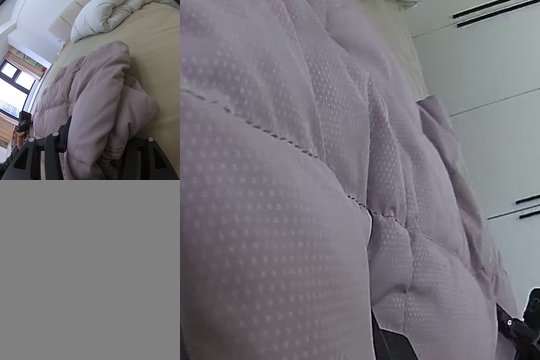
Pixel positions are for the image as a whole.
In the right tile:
The depth of the spot at 383,10 is 0.93 metres.
The depth of the spot at 514,219 is 1.70 metres.
The depth of the spot at 214,262 is 0.06 metres.
The depth of the spot at 529,75 is 1.83 metres.
The depth of the spot at 532,257 is 1.63 metres.
